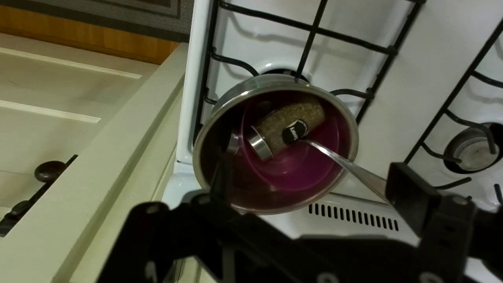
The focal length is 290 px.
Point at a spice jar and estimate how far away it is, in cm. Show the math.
Position in the image: (287, 124)
Edges: (252, 148), (319, 102)
Size in the image = √((319 − 252)² + (148 − 102)²) = 81 px
Actual size ≈ 8.6 cm
Distance from the camera = focal length × actual size / size in the image = 290 × 8.6 / 81 = 30.8 cm
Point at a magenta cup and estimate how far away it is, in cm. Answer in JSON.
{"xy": [299, 167], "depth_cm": 35.0}
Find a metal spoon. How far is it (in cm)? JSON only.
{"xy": [374, 182], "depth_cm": 30.6}
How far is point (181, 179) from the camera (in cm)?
45.6
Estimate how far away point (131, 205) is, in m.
0.50
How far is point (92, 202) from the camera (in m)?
0.46
